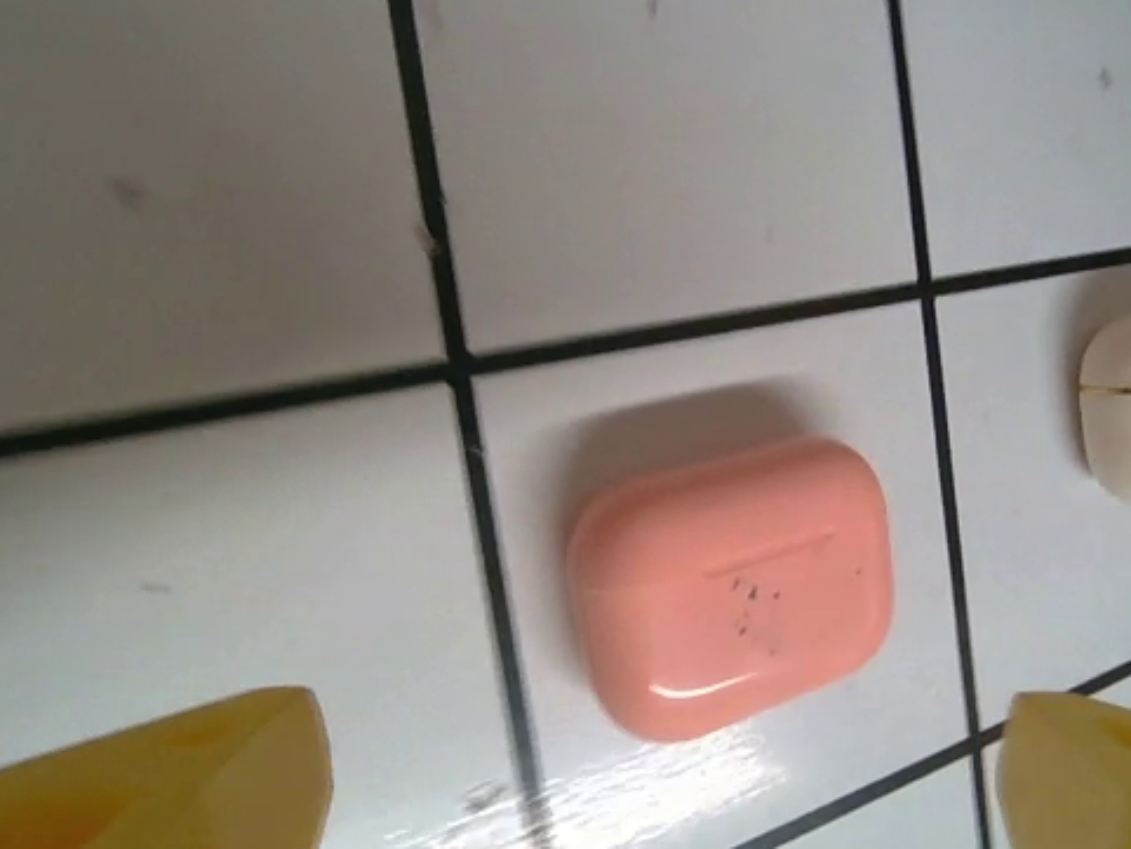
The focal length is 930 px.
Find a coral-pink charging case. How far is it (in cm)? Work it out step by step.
Position in the image: (730, 579)
Opposite edges: (706, 463), (765, 708)
Size in pixels = sqrt((765 - 706)^2 + (708 - 463)^2) = 252 px
True size ≈ 4.2 cm
Depth = focal length * true size / size in pixels = 930 * 4.2 / 252 = 15.5 cm
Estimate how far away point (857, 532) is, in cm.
16.1
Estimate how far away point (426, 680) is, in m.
0.149
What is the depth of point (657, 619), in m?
0.144
